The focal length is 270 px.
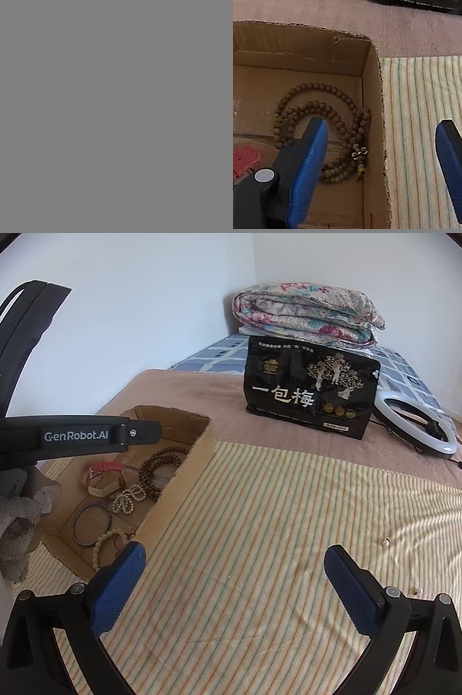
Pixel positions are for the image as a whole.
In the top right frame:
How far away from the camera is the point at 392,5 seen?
346 mm

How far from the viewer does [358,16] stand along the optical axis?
33.1cm

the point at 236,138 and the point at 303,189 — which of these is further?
the point at 236,138

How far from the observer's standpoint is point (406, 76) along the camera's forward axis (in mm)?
293

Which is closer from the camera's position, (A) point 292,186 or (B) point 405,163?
(A) point 292,186

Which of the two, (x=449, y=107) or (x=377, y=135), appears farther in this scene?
(x=449, y=107)

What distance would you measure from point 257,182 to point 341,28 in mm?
273

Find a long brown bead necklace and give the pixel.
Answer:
(310, 105)

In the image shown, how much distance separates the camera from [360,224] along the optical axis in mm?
219

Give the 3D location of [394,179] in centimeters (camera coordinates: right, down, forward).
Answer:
(4.3, 6.3, 24.2)

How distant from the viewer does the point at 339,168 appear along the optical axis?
234 millimetres

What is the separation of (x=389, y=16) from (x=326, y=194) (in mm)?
241

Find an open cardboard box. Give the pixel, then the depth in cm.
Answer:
(292,62), 27.0 cm

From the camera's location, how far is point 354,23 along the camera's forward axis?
0.326 metres

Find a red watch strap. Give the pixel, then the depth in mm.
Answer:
(237, 161), 185 mm

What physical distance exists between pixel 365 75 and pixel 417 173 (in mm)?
109

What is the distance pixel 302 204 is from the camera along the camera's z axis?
0.084m

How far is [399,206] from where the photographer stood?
231 mm

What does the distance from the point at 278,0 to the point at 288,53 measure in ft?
0.414

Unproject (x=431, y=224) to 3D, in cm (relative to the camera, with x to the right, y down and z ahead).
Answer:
(7.2, 10.6, 22.3)
